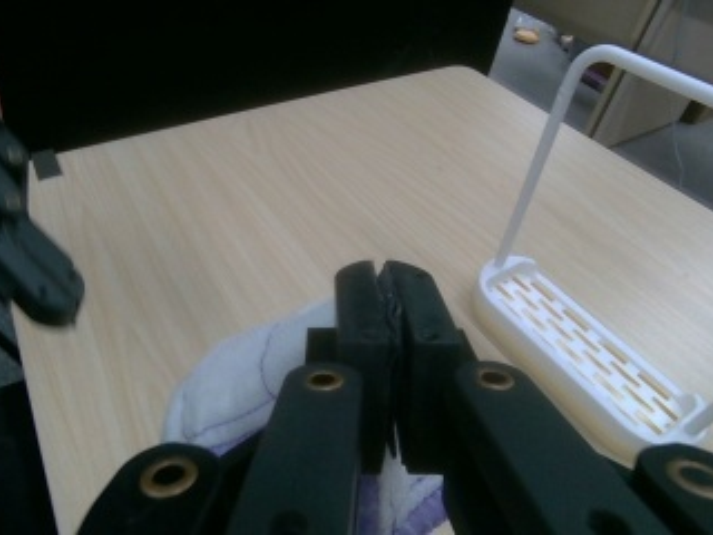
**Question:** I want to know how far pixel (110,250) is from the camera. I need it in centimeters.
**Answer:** It's about 37.3 centimeters away.

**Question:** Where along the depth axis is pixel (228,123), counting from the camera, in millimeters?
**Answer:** It's about 518 millimeters away.

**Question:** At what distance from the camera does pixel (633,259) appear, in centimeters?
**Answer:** That's 43.0 centimeters.

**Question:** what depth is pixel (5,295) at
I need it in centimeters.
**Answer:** Looks like 16.7 centimeters.

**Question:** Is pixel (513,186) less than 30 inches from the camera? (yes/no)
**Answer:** Yes

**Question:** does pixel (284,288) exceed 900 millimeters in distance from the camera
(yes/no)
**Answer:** No

